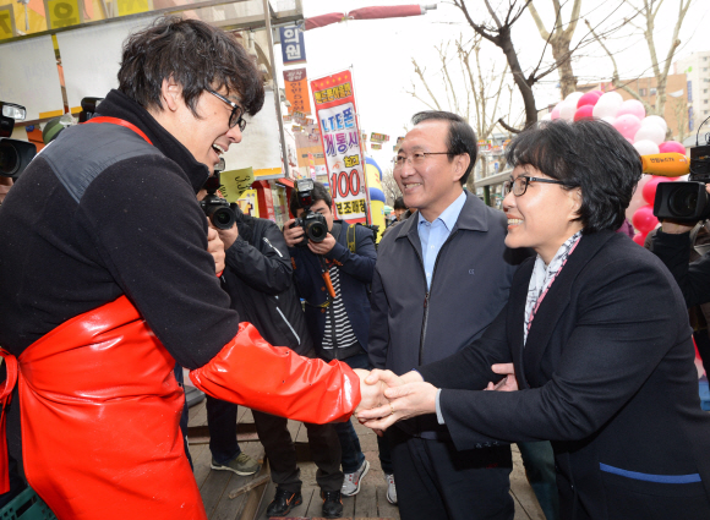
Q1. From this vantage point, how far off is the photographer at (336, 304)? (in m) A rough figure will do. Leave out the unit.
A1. 2.5

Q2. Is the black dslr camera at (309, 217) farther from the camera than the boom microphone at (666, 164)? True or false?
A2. true

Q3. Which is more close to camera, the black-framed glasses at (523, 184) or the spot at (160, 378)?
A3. spot at (160, 378)

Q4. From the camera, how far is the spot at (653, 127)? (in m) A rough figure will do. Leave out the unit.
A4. 3.5

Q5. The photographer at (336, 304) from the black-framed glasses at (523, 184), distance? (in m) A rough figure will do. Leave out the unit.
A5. 1.2

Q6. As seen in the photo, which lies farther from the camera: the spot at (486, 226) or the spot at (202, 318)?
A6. spot at (486, 226)

